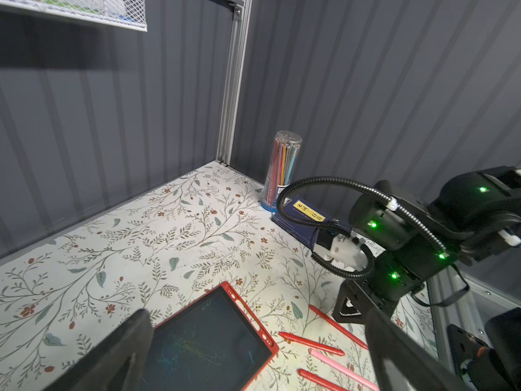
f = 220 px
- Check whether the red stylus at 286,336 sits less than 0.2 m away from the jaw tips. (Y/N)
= N
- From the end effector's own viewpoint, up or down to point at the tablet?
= down
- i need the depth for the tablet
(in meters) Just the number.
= 0.330
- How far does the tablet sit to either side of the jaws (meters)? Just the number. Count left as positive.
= 0.067
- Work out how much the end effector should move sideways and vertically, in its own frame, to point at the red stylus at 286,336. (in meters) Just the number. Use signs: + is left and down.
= [-0.049, 0.274]
